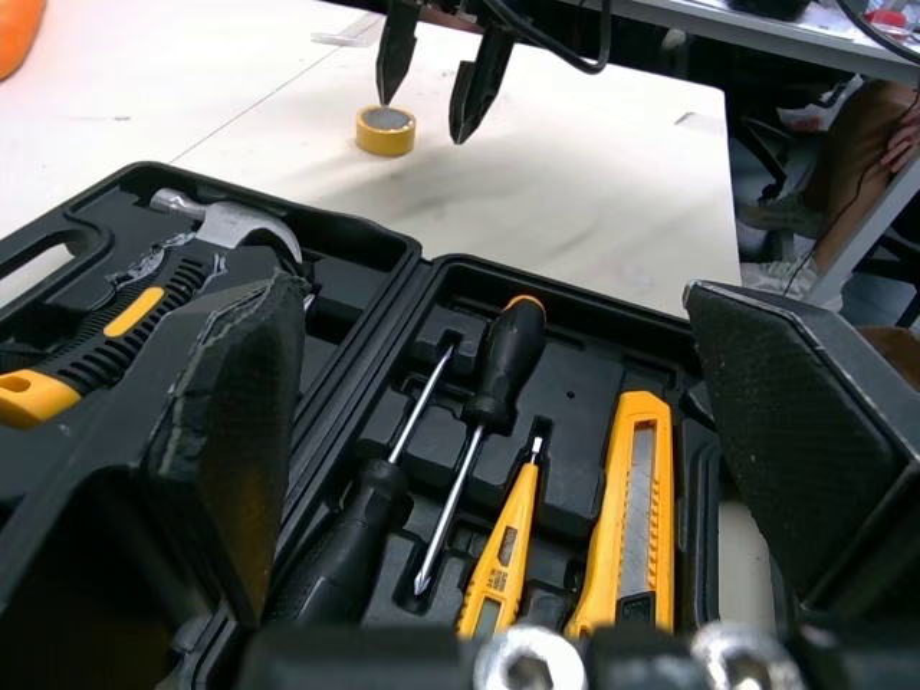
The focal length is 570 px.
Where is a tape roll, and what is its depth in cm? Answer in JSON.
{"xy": [384, 130], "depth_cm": 44.1}
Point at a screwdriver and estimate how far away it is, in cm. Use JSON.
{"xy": [512, 344], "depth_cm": 26.1}
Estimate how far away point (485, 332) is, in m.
0.275
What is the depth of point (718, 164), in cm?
51.8
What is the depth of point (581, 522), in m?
0.208
